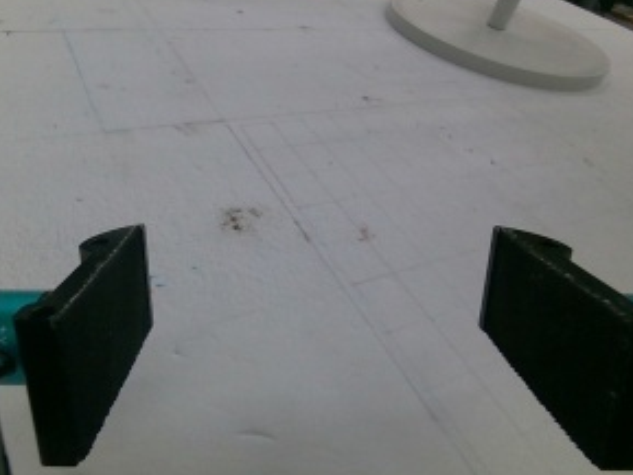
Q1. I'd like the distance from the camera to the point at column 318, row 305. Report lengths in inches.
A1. 7.1 inches.

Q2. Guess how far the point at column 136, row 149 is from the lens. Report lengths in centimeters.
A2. 22.5 centimeters.

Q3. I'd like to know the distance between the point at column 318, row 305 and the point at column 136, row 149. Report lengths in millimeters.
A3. 120 millimeters.

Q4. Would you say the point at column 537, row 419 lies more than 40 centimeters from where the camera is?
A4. No.

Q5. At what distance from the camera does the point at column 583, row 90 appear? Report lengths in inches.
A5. 16.7 inches.

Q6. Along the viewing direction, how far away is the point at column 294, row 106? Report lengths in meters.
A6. 0.294 meters.

